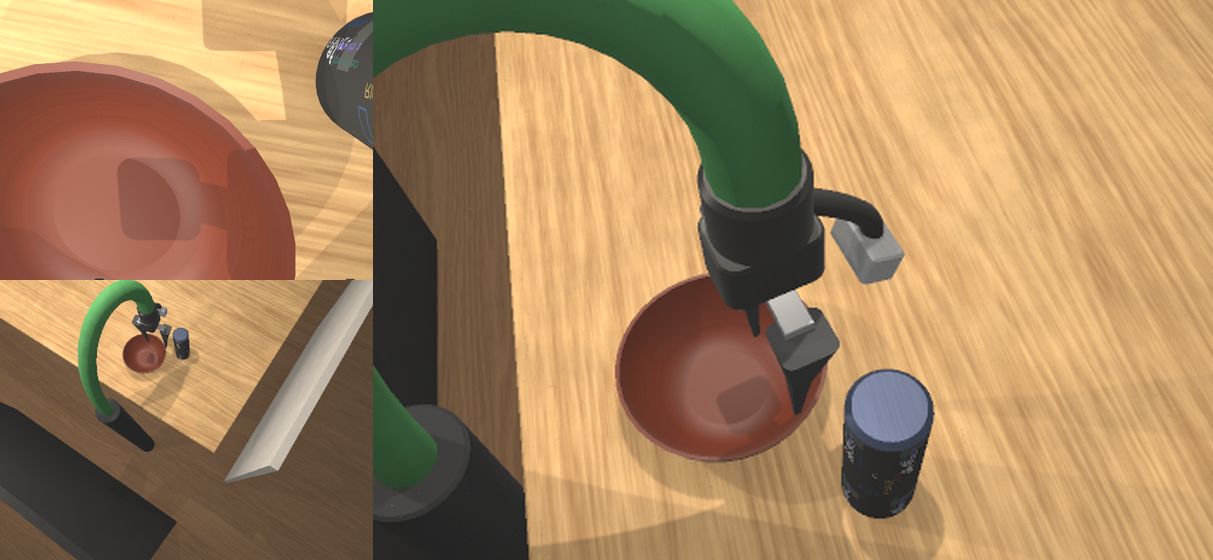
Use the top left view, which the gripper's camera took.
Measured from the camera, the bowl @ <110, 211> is 19.1 cm away.
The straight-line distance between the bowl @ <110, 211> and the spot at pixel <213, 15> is 10.3 cm.
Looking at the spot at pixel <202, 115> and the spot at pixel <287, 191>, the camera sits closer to the spot at pixel <202, 115>.
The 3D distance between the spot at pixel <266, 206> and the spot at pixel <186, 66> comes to 7.1 cm.
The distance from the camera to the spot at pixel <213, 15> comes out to 16.9 cm.
